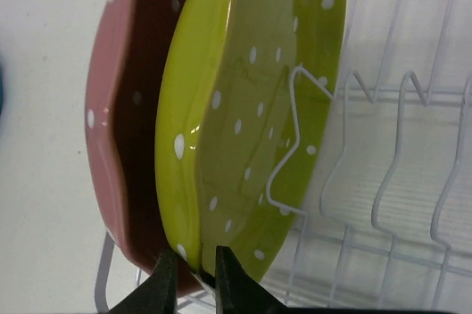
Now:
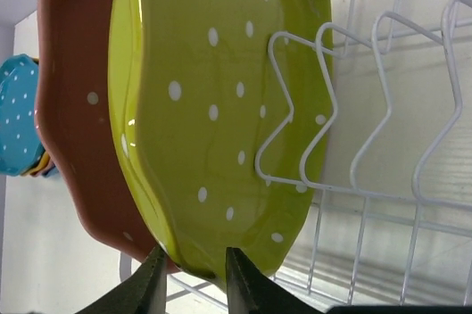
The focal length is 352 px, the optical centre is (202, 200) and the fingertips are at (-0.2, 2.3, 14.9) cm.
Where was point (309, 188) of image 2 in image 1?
[291, 213]
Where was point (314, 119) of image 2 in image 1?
[306, 149]
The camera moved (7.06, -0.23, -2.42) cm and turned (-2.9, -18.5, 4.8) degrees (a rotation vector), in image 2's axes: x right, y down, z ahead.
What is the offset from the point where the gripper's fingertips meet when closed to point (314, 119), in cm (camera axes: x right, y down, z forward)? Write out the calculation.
Same point in image 1: (306, 149)
Lens distortion: small
With the camera's turn undone = (306, 149) rotated by (2.9, 18.5, -4.8) degrees = (443, 105)
Parallax in x = 443 - 314 = 129 px
Pixels from centre = 443 - 202 = 241 px
Depth = (focal length * move right - pixels from centre * move ahead) / parallax = (352 * 7.06 - 241 * (-2.42)) / 129 = (2485.12 - (-583.22)) / 129 = 3068.34 / 129 = 23.8 cm
Right of the camera = (x - centre x) * depth / focal length = (314 - 202) * 23.8 / 352 = 7.6 cm
Down from the camera = (y - centre y) * depth / focal length = (119 - 200) * 23.8 / 352 = -5.5 cm
From the fingertips = (right, down, depth) - fingertips = (7.6, -5.5, 23.8) - (-0.2, 2.3, 14.9) = (7.8, -7.8, 8.9) cm
If I closed now, would that point be between the fingertips? no
